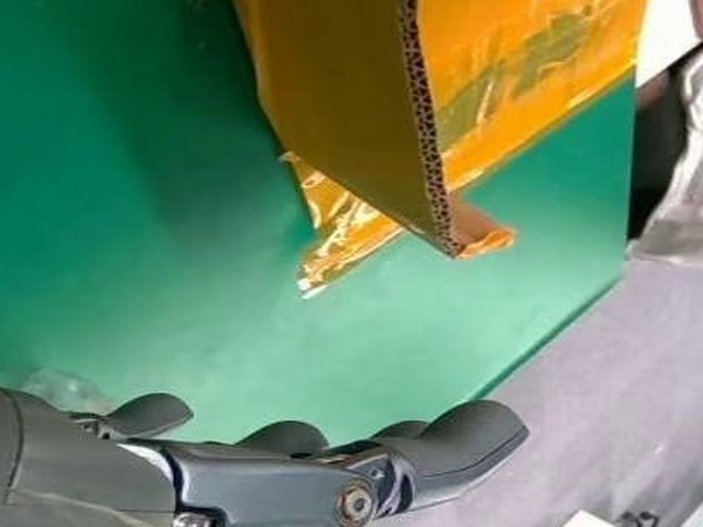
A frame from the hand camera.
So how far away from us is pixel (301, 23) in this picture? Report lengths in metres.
0.250 metres
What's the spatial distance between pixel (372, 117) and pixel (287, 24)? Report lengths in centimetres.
4.6 centimetres
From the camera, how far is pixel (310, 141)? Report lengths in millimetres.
297 millimetres
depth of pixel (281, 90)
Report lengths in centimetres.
29.3 centimetres
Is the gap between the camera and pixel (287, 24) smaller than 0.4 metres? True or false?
true
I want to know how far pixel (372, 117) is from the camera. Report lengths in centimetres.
24.5 centimetres
